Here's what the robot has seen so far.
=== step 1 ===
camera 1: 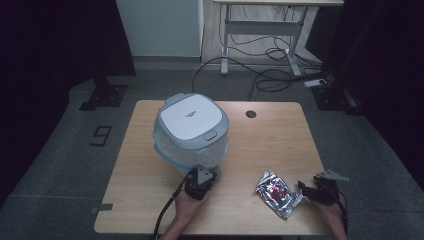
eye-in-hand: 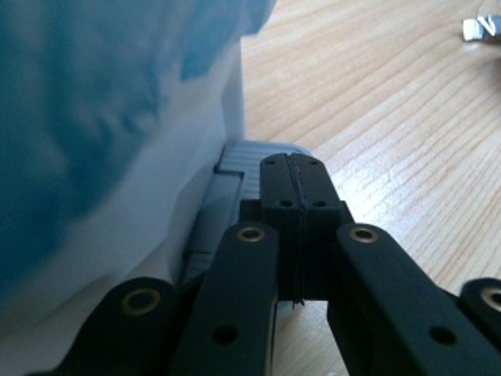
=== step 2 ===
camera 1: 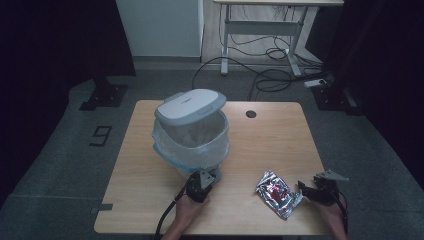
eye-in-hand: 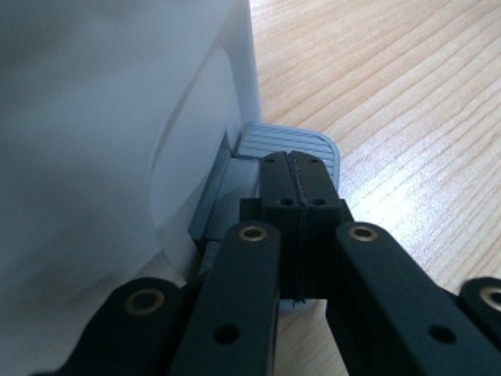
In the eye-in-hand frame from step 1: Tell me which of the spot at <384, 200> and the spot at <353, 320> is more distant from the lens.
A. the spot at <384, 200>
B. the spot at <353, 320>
A.
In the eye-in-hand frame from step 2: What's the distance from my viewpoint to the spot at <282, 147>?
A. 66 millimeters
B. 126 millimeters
B.
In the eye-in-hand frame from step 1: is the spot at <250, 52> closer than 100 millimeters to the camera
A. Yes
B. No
B.
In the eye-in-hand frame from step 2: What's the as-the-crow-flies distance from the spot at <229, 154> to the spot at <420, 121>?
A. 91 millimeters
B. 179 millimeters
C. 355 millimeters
A.
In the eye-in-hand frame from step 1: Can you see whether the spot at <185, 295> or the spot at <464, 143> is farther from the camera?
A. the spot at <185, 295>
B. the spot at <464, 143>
B.
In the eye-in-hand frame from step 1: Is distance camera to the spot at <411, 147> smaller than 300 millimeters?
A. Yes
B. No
A.
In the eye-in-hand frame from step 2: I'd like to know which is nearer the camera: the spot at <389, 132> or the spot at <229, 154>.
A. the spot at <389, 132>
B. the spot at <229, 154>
B.
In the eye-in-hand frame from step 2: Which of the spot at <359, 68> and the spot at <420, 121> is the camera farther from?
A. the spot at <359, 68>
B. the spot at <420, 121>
A.
